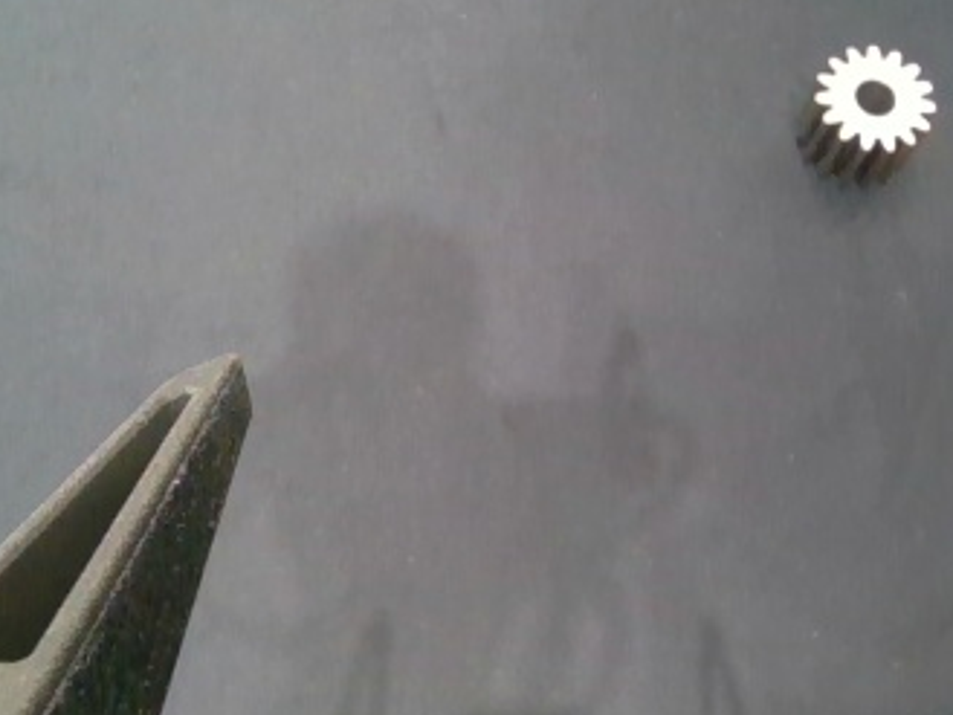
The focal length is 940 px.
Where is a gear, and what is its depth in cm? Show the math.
Location: (873, 105)
Edges: (850, 177), (889, 53)
Apparent span = sqrt((889 - 850)^2 + (177 - 53)^2) = 130 px
Real span ≈ 4.5 cm
Depth = focal length * real span / apparent span = 940 * 4.5 / 130 = 32.5 cm
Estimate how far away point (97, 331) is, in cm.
32.0
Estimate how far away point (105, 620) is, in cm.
8.2
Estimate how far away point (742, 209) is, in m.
0.341
